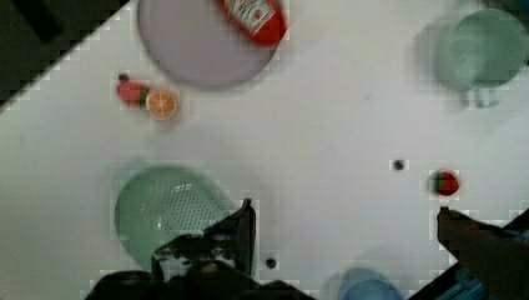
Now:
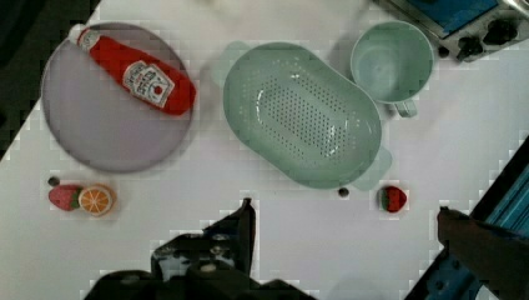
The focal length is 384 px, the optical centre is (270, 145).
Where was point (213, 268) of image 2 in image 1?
on the gripper
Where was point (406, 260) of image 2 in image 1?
out of view
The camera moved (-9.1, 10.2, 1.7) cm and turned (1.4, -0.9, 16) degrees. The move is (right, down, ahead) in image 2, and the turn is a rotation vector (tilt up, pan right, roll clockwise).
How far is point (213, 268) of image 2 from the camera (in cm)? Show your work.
Same point in image 1: it moves with the camera, so can't triangulate
Depth ~ 10.1 cm
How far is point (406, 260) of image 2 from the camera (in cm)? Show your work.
Same point in image 1: out of view, so can't triangulate
Depth ~ 65.1 cm
